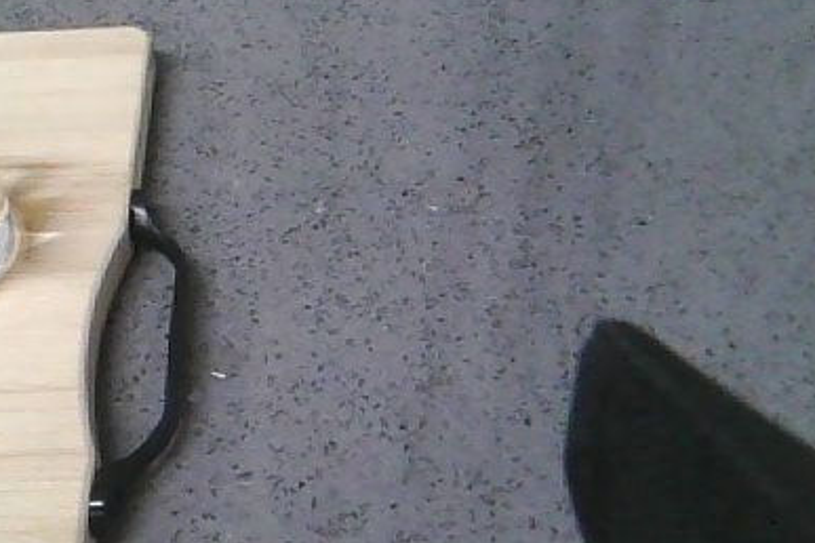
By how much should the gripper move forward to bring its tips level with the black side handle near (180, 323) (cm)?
Roughly 17.7cm.
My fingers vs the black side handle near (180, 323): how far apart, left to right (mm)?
Maybe 25mm left.
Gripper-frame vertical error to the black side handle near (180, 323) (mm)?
You'd move 99mm down.
